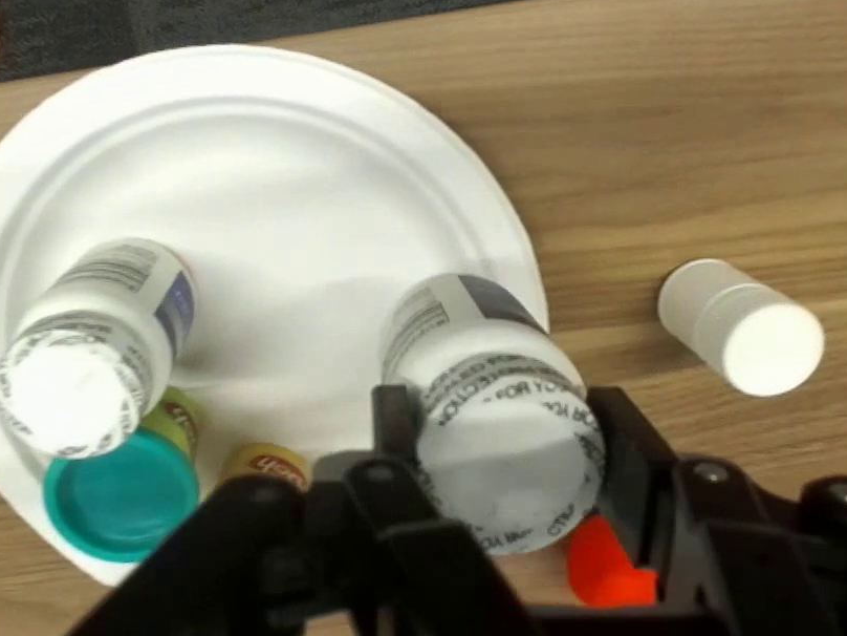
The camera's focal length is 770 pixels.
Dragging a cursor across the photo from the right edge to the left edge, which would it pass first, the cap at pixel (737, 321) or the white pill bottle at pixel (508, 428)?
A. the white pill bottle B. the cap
B
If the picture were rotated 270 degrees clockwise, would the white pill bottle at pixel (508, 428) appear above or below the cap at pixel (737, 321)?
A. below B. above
A
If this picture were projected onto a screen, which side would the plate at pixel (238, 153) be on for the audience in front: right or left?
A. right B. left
B
